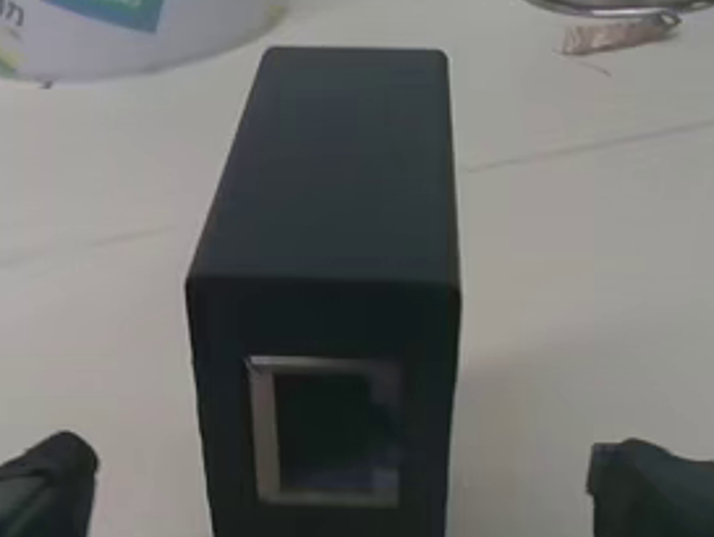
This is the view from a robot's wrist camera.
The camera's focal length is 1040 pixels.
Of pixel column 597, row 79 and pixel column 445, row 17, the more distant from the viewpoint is pixel column 445, row 17.
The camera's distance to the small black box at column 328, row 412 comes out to 8.3cm.
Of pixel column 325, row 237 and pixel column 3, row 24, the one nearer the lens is pixel column 325, row 237.
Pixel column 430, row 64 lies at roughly 12.2cm from the camera.
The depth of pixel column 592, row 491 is 10.5cm.
